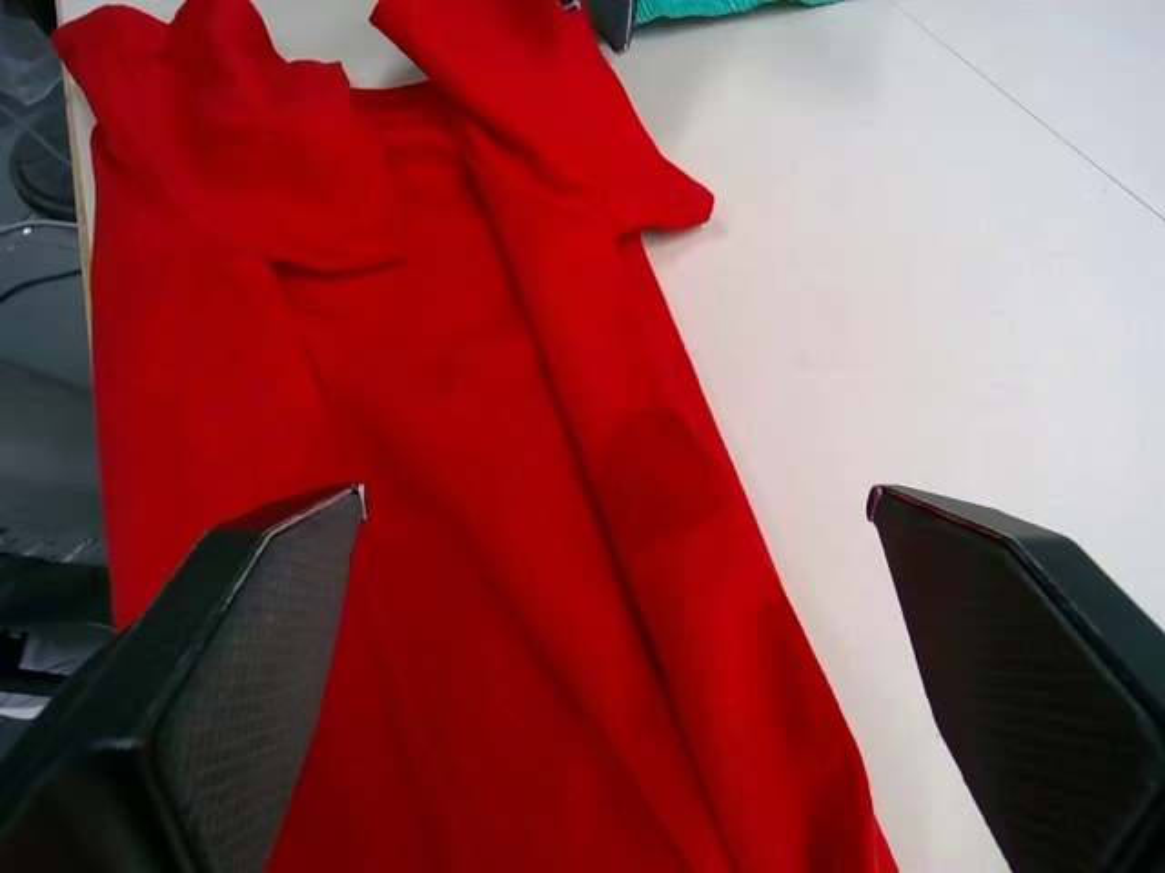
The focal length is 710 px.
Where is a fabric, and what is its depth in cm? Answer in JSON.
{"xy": [390, 291], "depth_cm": 23.5}
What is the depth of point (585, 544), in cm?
19.1
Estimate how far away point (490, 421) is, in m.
0.209
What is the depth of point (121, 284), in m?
0.207
